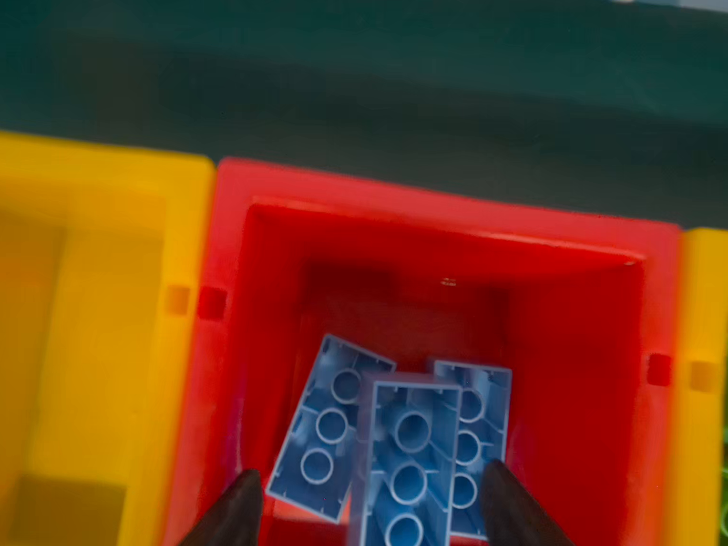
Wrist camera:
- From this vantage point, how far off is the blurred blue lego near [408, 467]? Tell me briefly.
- It's roughly 4.3 in from the lens.
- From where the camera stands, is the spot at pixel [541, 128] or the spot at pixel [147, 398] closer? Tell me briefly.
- That would be the spot at pixel [147, 398].
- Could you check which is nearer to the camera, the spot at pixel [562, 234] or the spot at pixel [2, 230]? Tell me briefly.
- The spot at pixel [562, 234] is closer.
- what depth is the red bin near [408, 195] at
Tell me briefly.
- The depth is 3.3 in.
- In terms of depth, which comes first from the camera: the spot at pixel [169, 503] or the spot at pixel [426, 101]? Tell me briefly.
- Going with the spot at pixel [169, 503].
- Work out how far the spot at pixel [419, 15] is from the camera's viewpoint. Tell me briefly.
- It's 6.7 in away.
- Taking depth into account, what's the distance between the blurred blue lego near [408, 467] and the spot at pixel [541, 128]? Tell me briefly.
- Estimated: 6.3 in.
